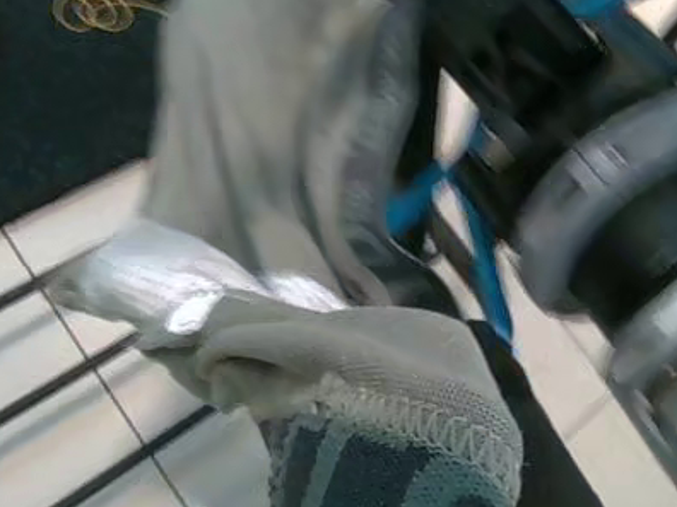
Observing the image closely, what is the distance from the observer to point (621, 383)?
148mm

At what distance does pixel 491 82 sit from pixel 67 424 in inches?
29.88

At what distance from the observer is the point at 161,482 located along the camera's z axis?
80.2cm

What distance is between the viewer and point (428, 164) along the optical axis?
19.5cm

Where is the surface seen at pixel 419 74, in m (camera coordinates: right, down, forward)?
(0.021, -0.047, 0.181)

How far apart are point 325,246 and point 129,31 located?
84.4 centimetres

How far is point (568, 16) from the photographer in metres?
0.146

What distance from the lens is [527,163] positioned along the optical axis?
154mm

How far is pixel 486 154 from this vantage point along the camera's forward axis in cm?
16.7

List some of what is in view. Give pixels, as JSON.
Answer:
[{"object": "cloth", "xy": [284, 164]}]

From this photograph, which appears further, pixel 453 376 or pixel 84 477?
pixel 84 477

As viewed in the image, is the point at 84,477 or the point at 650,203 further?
the point at 84,477

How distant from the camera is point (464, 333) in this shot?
0.261 ft

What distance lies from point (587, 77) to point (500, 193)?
0.115ft

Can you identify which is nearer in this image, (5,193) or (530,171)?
(530,171)

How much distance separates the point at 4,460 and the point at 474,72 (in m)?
0.771

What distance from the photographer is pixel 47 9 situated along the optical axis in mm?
959

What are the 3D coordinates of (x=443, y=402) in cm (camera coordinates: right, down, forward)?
(1.0, 1.4, 6.6)
